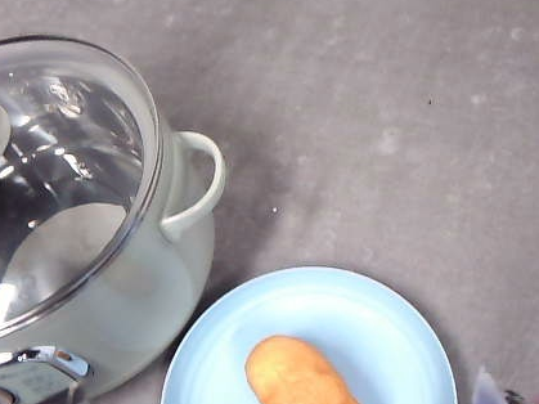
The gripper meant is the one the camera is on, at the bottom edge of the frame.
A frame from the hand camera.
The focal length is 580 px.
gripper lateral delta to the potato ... Right 14 millimeters
